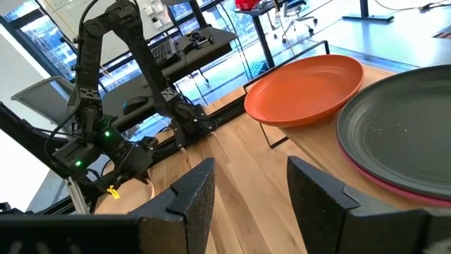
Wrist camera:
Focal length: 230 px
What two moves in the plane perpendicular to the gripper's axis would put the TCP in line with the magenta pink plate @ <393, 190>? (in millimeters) right: 144 millimeters, then down: 75 millimeters
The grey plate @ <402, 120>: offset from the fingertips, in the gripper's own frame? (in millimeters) right: 198 millimeters, then down: 33 millimeters, then forward: 166 millimeters
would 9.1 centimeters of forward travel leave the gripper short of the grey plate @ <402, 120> yes
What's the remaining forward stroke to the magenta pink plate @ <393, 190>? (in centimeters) approximately 8.5 centimeters
